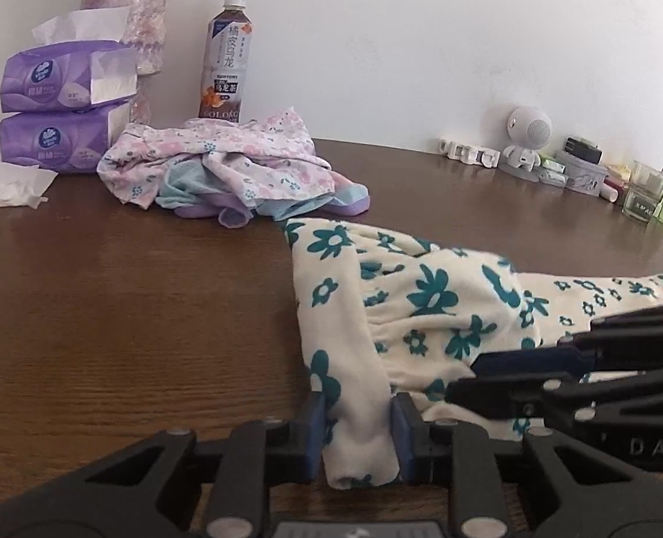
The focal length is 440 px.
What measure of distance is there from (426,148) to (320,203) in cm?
42.7

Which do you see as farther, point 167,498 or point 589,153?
point 589,153

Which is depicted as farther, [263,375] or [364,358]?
[263,375]

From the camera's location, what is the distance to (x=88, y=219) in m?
0.327

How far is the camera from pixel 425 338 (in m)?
0.190

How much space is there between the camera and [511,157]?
0.735 metres

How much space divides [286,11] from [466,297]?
57.8cm

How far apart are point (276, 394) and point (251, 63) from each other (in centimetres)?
57.0

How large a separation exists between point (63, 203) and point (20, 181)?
3.00 inches

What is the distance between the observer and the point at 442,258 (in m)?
0.209

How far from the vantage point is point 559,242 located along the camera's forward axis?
46.0 centimetres

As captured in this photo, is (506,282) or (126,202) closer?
(506,282)

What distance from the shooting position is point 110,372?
189 millimetres

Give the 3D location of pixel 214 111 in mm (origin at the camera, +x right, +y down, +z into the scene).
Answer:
(-168, -225, 575)

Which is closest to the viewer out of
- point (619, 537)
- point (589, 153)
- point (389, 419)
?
point (619, 537)

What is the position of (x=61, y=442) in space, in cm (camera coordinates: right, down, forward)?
(-11.7, 7.1, 14.8)

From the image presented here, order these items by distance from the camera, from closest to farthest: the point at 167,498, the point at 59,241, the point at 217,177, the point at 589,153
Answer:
the point at 167,498
the point at 59,241
the point at 217,177
the point at 589,153

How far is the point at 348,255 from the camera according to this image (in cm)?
20.9

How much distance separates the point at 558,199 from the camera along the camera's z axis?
661 millimetres

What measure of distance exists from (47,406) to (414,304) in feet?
0.585

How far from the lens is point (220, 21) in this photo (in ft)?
1.691

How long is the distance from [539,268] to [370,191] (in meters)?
0.204

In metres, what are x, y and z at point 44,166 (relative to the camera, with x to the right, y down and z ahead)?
(-0.313, -0.117, 0.387)
